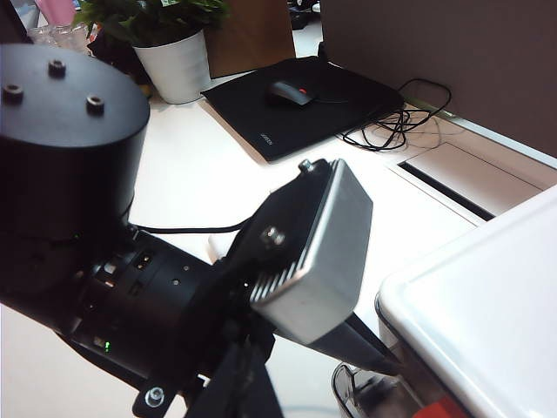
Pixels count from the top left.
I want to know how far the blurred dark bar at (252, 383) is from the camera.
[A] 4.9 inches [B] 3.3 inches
[B]
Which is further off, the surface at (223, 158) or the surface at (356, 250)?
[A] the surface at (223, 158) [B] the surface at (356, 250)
[A]
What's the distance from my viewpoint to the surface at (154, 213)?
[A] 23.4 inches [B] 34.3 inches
[A]
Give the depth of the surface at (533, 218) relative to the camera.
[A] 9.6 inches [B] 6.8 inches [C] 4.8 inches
[A]
